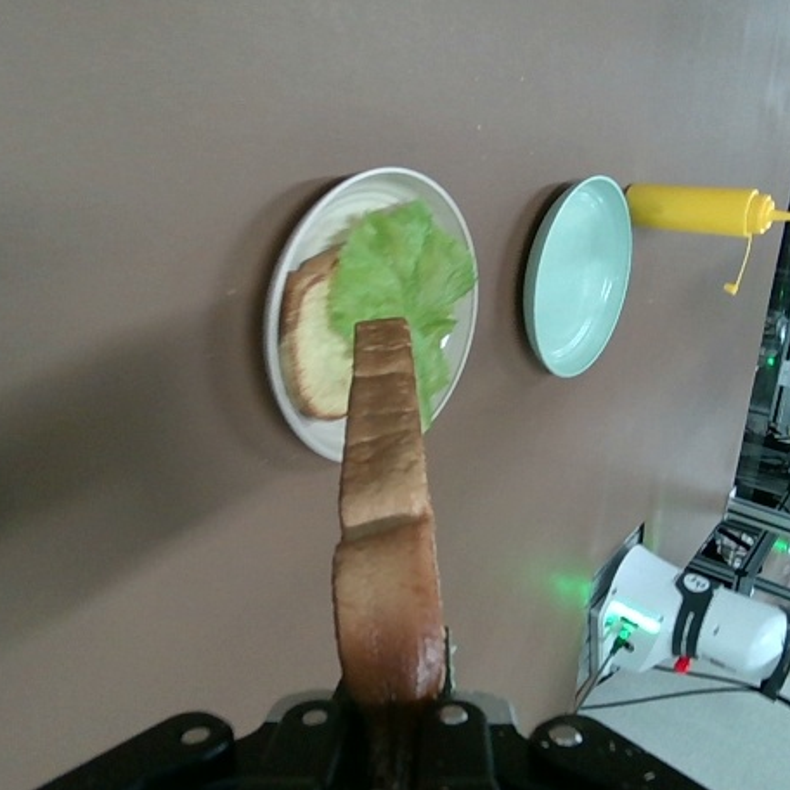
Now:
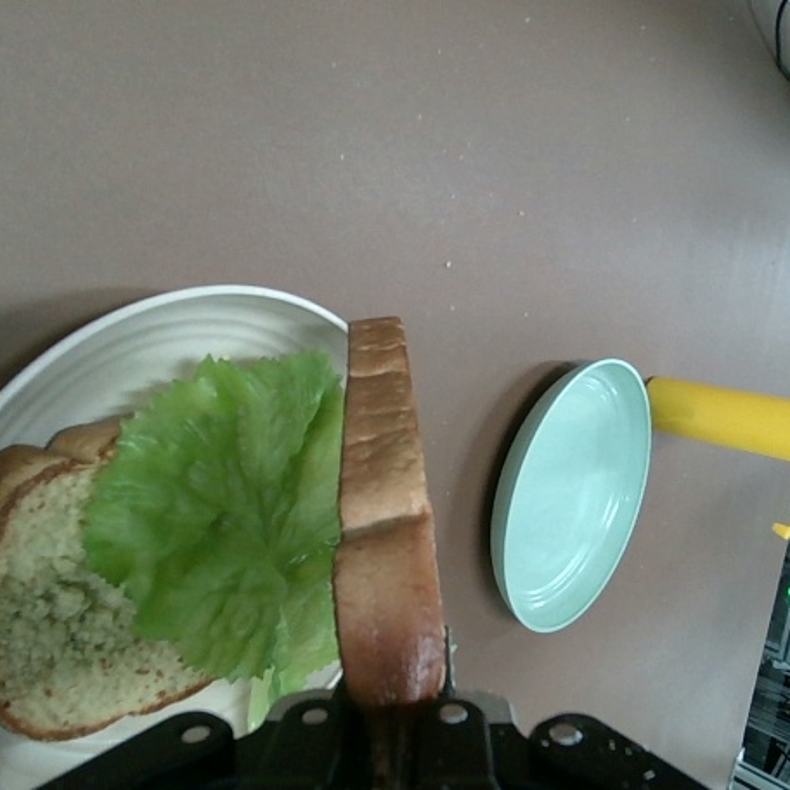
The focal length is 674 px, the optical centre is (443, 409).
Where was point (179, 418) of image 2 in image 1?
[361, 247]
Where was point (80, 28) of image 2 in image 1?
[286, 36]
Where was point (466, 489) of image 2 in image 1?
[506, 281]
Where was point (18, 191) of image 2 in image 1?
[273, 135]
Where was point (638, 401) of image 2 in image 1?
[619, 205]
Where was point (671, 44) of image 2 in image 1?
out of view
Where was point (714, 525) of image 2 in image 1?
[694, 301]
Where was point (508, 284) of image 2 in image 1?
[519, 133]
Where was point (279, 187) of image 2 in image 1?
[383, 100]
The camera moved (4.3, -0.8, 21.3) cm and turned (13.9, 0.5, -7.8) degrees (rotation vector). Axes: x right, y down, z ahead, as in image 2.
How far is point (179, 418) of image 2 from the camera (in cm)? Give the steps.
In image 1: (361, 247)
Lens distortion: small
With the camera's turn undone = (361, 247) rotated by (-13.9, -0.5, 7.8) degrees = (369, 403)
Parallax in x = 369 - 179 = 190 px
Pixels from centre = 369 - 443 = -74 px
Depth = (focal length × move right - pixels from centre × move ahead) / parallax = (674 × 4.3 - (-74) × 21.3) / 190 = (2898.2 - (-1576.2)) / 190 = 4474.4 / 190 = 23.5 cm
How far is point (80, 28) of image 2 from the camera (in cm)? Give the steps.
In image 1: (286, 36)
Lens distortion: small
With the camera's turn undone = (286, 36) rotated by (-13.9, -0.5, 7.8) degrees = (332, 211)
Parallax in x = 332 - 80 = 252 px
Pixels from centre = 332 - 443 = -111 px
Depth = (focal length × move right - pixels from centre × move ahead) / parallax = (674 × 4.3 - (-111) × 21.3) / 252 = (2898.2 - (-2364.3)) / 252 = 5262.5 / 252 = 20.9 cm
